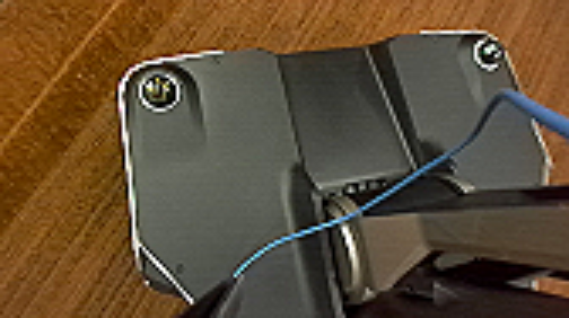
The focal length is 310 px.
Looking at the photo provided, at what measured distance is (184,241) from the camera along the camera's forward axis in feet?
1.243

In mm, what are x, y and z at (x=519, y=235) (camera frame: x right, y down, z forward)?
(138, 44, 179)

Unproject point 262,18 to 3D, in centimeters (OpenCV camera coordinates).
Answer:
(-5.4, -34.9, 75.9)

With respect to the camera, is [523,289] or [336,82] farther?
[336,82]

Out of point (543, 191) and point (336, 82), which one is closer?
point (543, 191)

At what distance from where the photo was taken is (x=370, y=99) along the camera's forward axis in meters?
0.515

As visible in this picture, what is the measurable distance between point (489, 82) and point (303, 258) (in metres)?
0.442

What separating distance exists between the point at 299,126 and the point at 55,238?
556 mm

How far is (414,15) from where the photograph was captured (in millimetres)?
857

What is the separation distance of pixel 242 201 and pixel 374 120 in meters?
0.259

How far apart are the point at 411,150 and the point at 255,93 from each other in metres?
0.265

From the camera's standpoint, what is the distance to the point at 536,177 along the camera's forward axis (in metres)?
0.510

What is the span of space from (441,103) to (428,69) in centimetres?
6.2

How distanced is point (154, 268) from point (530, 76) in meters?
1.118

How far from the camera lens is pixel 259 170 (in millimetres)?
411

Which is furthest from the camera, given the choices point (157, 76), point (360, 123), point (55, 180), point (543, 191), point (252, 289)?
point (55, 180)

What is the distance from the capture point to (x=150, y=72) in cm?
41.3

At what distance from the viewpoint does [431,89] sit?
1.665ft

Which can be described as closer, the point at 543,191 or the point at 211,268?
the point at 543,191

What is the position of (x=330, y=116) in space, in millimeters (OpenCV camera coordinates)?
(74, -68, 491)

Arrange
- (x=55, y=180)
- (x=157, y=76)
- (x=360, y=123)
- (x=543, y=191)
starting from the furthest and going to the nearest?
(x=55, y=180) → (x=360, y=123) → (x=157, y=76) → (x=543, y=191)

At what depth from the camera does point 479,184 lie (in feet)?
1.590

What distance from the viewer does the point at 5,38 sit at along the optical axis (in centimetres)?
64.4
